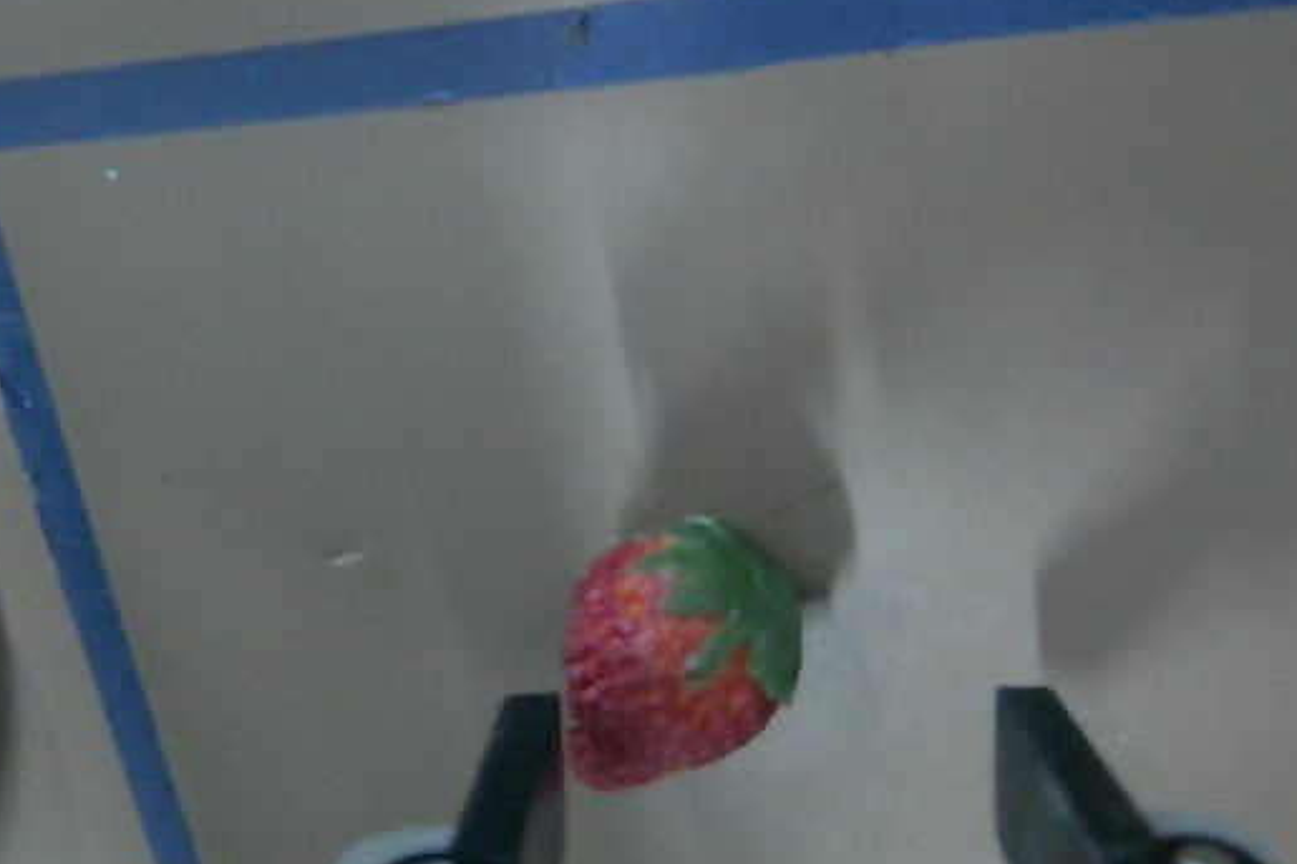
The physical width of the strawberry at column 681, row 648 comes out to 3.1 cm.
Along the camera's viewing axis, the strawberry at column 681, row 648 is 14.3 cm out.
